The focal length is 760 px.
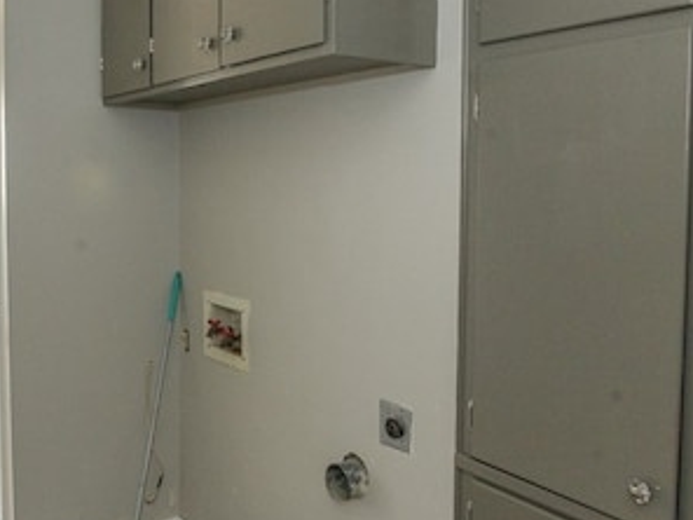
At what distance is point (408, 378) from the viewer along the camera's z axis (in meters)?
1.91

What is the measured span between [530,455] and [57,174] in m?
1.83

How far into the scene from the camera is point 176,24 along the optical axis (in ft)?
7.10

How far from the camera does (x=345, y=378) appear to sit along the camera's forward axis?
83.2 inches

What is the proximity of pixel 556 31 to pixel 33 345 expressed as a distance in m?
1.99

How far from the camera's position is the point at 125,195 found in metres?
2.73

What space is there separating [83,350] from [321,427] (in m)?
1.02

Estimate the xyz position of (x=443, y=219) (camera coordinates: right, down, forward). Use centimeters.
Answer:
(21, -10, 177)

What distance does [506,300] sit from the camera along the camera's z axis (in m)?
1.62

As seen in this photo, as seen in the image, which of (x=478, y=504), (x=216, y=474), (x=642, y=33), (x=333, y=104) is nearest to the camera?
(x=642, y=33)

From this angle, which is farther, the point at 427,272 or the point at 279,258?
the point at 279,258

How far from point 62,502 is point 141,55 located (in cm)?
164

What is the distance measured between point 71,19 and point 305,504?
1819 millimetres

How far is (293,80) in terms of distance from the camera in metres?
2.11

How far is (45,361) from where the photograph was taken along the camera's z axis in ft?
8.55

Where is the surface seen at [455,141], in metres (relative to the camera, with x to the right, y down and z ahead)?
(0.24, -0.27, 1.73)

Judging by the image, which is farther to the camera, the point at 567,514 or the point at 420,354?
the point at 420,354

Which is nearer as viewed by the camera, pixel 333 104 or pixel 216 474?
pixel 333 104

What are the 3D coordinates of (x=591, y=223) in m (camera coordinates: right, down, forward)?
(0.44, -0.07, 1.45)

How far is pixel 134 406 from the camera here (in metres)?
2.85

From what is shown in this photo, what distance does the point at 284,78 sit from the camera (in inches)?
80.6

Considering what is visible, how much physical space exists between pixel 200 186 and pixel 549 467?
163cm

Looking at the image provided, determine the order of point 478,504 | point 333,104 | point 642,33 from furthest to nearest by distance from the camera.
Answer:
point 333,104
point 478,504
point 642,33
